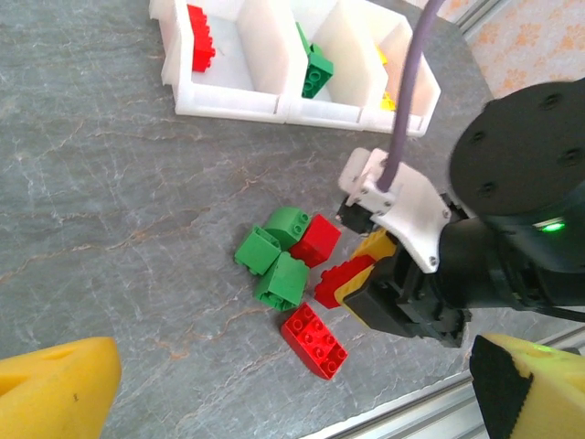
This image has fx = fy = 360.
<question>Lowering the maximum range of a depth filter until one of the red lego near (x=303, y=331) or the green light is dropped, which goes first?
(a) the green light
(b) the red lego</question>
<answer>(b)</answer>
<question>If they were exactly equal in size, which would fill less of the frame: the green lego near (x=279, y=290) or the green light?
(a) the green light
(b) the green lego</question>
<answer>(b)</answer>
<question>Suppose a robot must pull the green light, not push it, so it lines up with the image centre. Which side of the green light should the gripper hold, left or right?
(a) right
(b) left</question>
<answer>(b)</answer>
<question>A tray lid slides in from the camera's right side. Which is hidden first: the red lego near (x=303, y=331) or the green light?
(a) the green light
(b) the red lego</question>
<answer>(a)</answer>
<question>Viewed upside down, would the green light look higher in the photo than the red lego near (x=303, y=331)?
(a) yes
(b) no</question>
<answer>(b)</answer>
